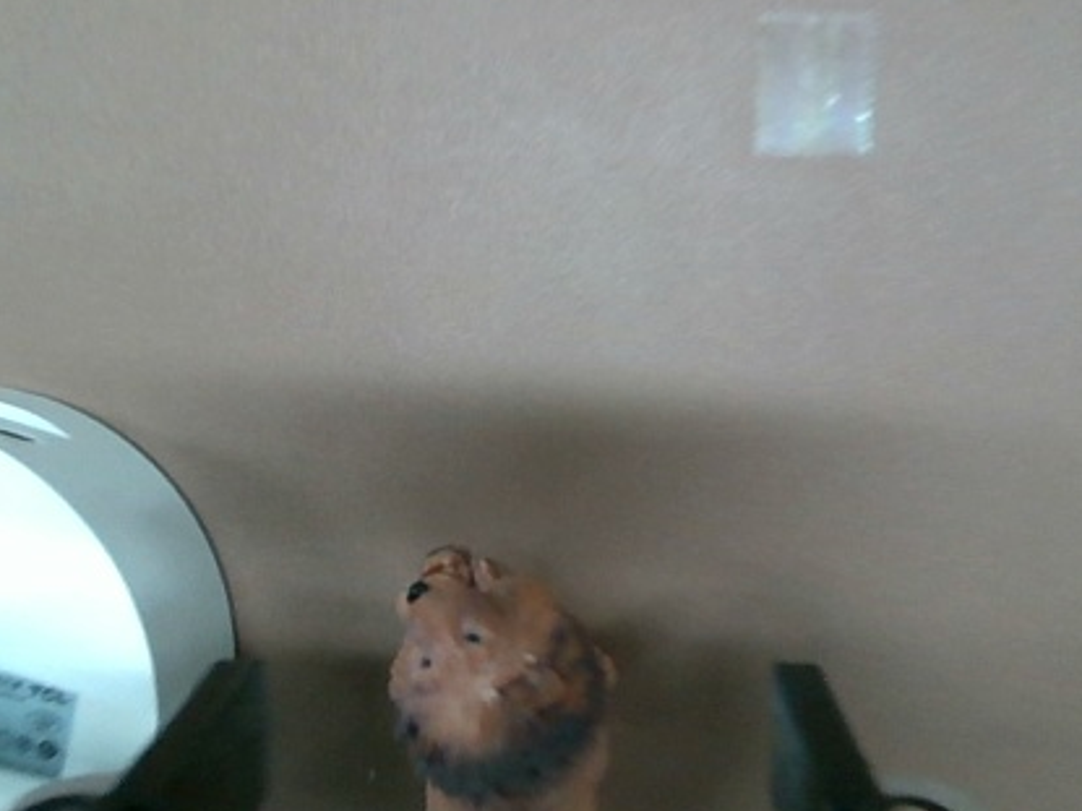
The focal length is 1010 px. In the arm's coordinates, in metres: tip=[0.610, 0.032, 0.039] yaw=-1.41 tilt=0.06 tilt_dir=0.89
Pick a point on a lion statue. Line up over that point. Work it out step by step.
Lion statue: at (501, 723)
Where the gripper would land: (518, 698)
Gap right in the picture ≈ 0.000 m
Gap up in the picture ≈ 0.004 m
Picture right, in the arm's axes = (cos(yaw), sin(yaw)) = (cos(-1.41), sin(-1.41)) = (0.160, -0.987)
Picture up, in the arm's axes = (-sin(yaw), cos(yaw)) = (0.987, 0.160)
Move = gap right * picture right + gap up * picture up = 0.000 * (0.160, -0.987) + 0.004 * (0.987, 0.160) = (0.004, 0.001) m
Target = tip + move = (0.610, 0.032) + (0.004, 0.001) = (0.614, 0.033) m
Distance to move = sqrt(0.004^2 + 0.001^2) = 0.004 m
Lined up before the move (within 0.02 m)? 0.004 < 0.02, so yes
